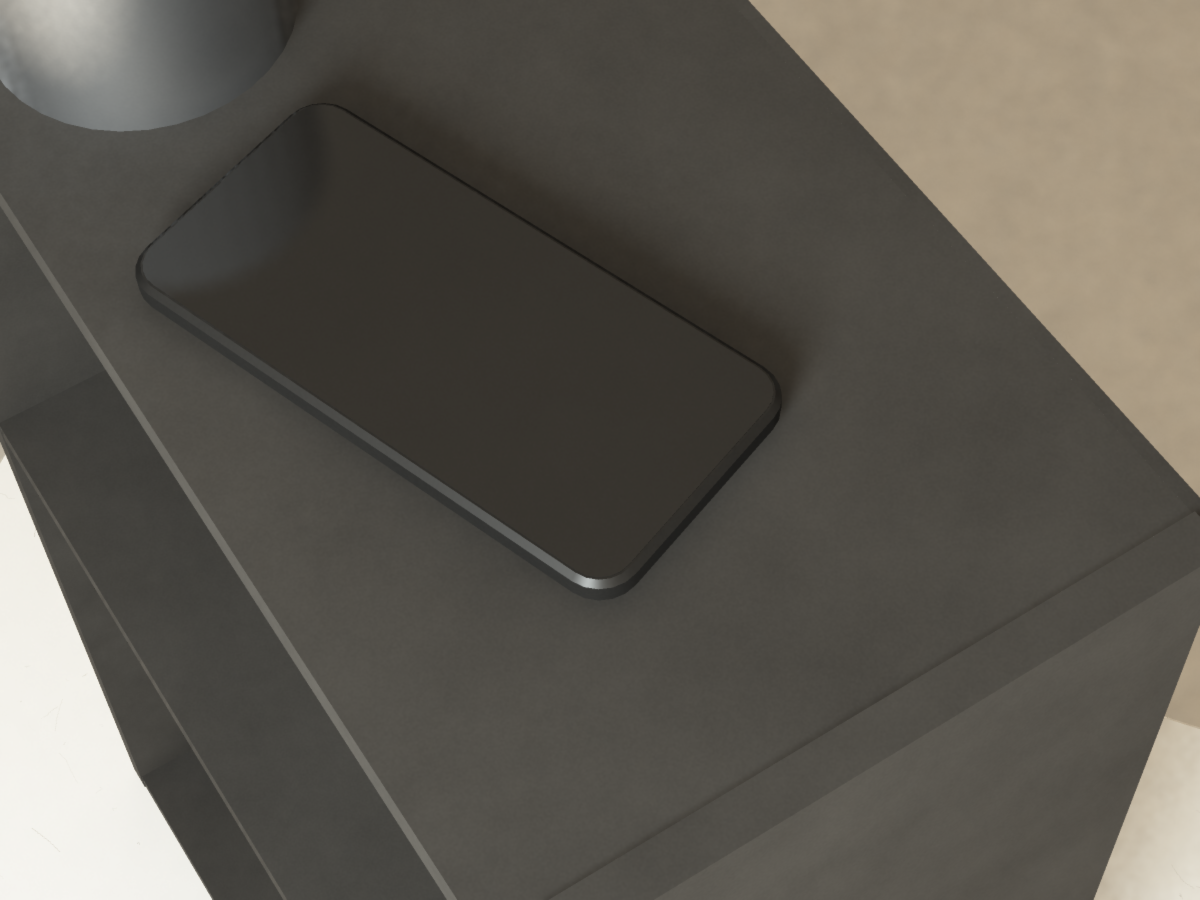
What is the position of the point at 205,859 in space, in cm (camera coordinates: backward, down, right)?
(-119.6, 19.7, -19.0)

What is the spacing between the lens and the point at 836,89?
8.767ft

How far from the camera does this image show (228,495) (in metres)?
0.561

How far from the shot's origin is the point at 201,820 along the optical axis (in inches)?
47.54

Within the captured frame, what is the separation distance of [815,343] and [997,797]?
0.116m

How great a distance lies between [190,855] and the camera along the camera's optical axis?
119.8cm

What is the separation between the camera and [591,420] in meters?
0.561

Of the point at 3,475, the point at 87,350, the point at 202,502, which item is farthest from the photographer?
the point at 3,475

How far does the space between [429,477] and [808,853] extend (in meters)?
0.117

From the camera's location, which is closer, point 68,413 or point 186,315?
point 186,315

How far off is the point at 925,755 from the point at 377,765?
0.386ft

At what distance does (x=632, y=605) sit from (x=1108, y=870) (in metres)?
0.715

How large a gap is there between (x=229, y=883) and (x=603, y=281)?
2.231 feet

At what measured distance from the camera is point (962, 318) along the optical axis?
0.584m

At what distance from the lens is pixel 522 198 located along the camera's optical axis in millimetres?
606

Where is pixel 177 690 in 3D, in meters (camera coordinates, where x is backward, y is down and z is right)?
(-0.890, 0.086, -0.151)

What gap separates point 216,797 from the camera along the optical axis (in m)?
1.214

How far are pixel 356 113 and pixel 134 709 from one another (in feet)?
1.990

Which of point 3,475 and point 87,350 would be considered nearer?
point 87,350

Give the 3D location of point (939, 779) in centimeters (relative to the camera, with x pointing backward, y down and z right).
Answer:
(-55.4, 7.3, 7.6)

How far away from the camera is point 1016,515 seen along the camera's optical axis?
0.555 m

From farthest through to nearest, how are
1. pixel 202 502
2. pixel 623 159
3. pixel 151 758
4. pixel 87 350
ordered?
pixel 151 758 → pixel 87 350 → pixel 623 159 → pixel 202 502

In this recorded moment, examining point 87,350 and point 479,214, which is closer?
point 479,214
